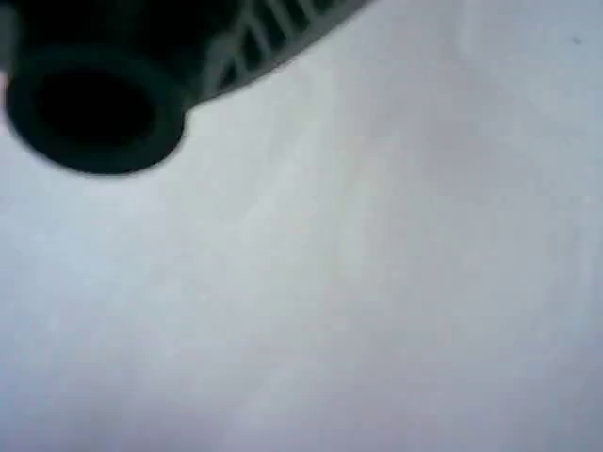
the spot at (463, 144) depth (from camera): 188mm
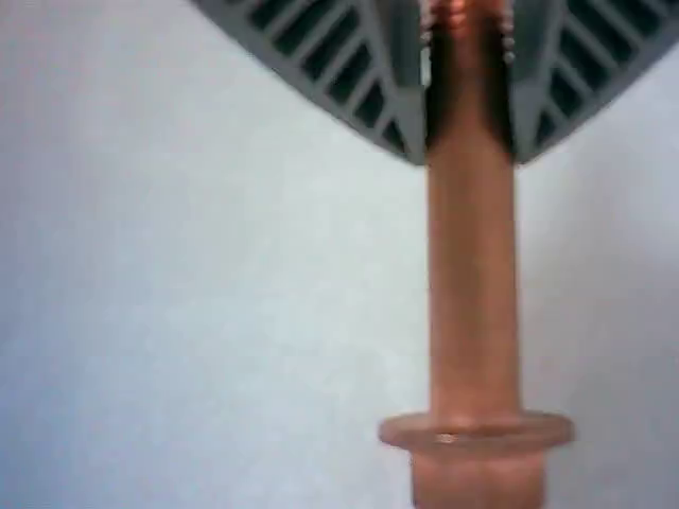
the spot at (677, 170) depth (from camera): 131mm
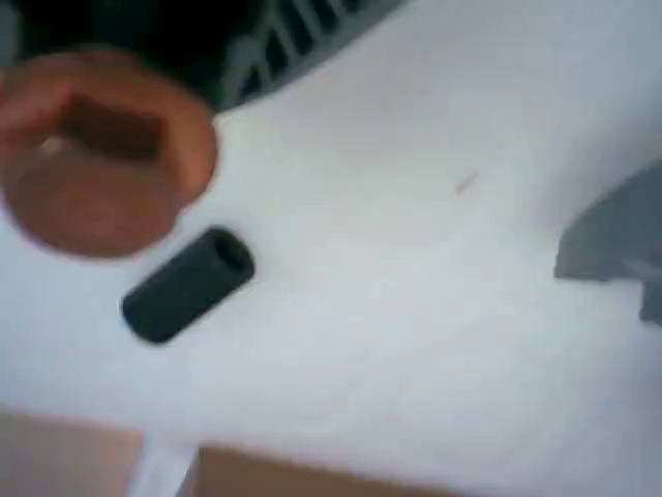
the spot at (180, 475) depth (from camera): 218mm
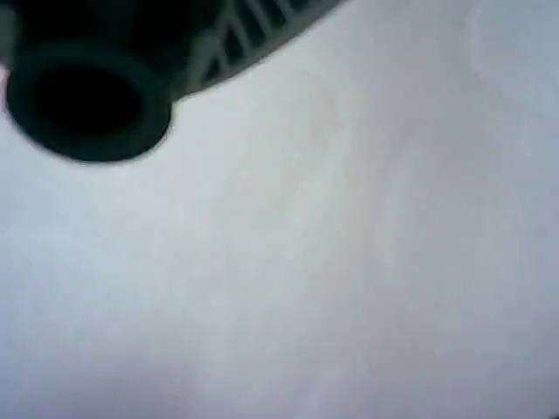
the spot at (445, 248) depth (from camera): 209mm
